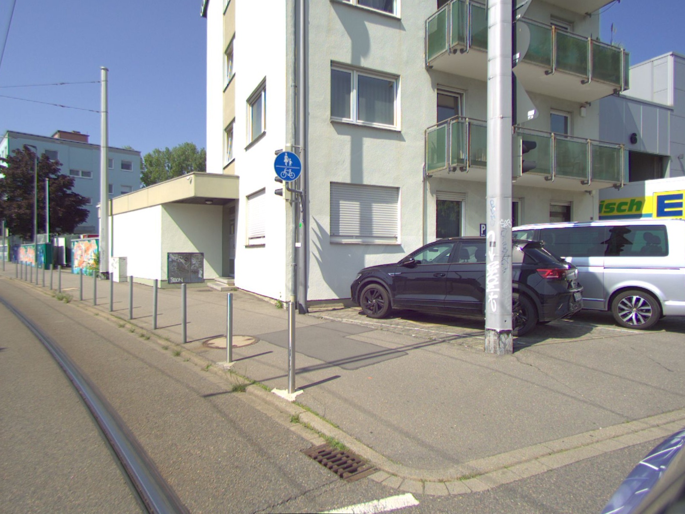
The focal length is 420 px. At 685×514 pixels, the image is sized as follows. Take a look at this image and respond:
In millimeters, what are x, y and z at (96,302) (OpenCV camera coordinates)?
(-6893, 1230, 11423)

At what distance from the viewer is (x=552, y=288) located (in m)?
6.67

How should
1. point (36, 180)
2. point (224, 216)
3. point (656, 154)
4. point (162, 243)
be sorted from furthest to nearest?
point (36, 180)
point (656, 154)
point (224, 216)
point (162, 243)

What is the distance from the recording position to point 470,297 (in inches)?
289

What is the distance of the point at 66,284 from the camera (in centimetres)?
1698

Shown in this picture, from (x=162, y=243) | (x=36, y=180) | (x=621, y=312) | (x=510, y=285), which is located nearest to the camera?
(x=510, y=285)

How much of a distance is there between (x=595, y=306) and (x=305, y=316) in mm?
5526

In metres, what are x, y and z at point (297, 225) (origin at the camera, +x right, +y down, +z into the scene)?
(-1.02, -0.69, 9.50)

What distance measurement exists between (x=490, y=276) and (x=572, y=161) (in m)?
7.82

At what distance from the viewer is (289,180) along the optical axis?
851cm

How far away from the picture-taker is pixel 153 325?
25.3ft

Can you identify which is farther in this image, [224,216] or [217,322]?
[224,216]

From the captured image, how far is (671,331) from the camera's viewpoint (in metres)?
7.55

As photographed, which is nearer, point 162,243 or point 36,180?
point 162,243

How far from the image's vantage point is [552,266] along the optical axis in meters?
6.80

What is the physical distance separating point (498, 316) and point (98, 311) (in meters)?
9.01

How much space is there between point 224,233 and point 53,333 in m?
8.36

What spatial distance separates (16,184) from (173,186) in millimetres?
46745

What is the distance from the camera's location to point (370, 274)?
8.59 metres

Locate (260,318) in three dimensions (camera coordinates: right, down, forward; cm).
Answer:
(-165, 118, 844)

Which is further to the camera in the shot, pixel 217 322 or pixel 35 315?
pixel 35 315

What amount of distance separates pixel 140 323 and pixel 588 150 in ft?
39.9

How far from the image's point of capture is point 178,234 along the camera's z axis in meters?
14.7
